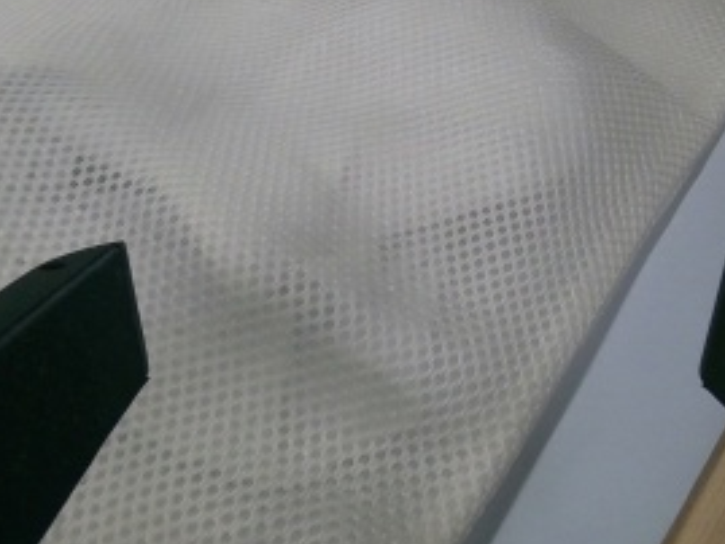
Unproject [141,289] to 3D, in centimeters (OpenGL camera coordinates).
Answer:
(-6.3, -0.5, -16.9)

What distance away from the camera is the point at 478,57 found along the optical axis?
0.214m

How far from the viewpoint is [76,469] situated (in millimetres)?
77

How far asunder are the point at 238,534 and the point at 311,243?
0.084m

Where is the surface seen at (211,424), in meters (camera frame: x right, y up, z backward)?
(-0.040, -0.040, -0.155)

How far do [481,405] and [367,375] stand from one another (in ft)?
0.104

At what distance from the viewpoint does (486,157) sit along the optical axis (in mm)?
194

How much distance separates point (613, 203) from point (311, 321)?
105mm

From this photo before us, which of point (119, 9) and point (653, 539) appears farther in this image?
point (119, 9)

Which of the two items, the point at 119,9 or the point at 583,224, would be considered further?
the point at 119,9

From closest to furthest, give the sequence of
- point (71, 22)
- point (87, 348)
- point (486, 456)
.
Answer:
1. point (87, 348)
2. point (486, 456)
3. point (71, 22)

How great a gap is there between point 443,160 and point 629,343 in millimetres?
83

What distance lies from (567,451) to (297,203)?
111mm

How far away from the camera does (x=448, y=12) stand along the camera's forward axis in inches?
8.98

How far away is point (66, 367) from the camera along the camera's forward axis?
75 millimetres

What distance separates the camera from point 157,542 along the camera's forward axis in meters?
0.135

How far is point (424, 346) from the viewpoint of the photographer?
0.540ft

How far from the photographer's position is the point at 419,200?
189 millimetres

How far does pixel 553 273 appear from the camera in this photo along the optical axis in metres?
0.176

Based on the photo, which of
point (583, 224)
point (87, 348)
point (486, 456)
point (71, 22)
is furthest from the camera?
point (71, 22)

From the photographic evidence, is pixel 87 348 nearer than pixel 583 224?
Yes

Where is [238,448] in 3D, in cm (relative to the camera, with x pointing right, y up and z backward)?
(-3.2, -4.6, -15.2)

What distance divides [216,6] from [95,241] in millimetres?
129
